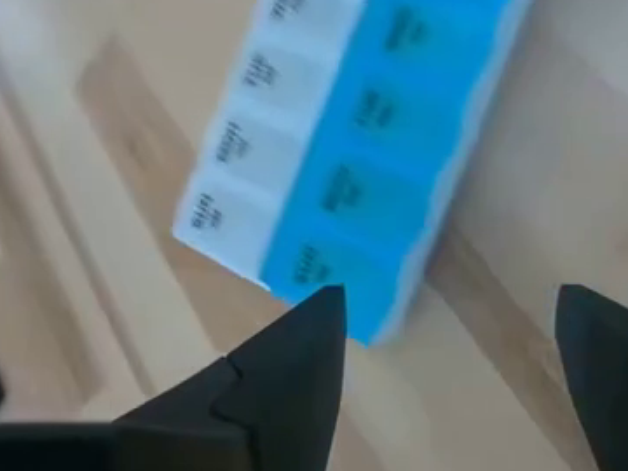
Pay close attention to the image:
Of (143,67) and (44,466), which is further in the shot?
(143,67)

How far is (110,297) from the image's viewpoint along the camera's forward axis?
0.918 ft

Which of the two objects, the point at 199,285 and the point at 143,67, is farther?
the point at 143,67

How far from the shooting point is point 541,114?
18.0 centimetres

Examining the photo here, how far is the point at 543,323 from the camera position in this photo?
17.5 centimetres

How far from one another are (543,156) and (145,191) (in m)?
0.180

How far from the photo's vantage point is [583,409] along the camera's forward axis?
0.089m

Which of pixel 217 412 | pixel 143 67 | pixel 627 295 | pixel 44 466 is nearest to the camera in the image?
pixel 44 466

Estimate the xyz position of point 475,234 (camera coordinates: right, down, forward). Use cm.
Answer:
(5.6, 0.0, 19.0)

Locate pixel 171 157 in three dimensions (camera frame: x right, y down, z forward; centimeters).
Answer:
(-6.3, -3.6, 26.7)

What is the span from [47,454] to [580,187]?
0.170 m

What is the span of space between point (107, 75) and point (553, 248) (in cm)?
23.2

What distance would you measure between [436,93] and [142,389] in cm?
18.5

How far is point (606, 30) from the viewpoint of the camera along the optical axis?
17.0 centimetres

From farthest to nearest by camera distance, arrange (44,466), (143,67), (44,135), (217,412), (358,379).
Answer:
(44,135) > (143,67) > (358,379) > (217,412) > (44,466)

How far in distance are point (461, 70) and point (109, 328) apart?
0.201 m

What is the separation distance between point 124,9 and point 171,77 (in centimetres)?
5.3

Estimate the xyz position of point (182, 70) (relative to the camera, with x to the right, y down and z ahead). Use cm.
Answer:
(-5.9, -7.6, 26.8)

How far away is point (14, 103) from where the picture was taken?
33.4 centimetres

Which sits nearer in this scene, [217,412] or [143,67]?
[217,412]

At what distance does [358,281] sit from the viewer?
7.03 inches

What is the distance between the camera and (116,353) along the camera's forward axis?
0.275 metres

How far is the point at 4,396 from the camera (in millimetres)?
312
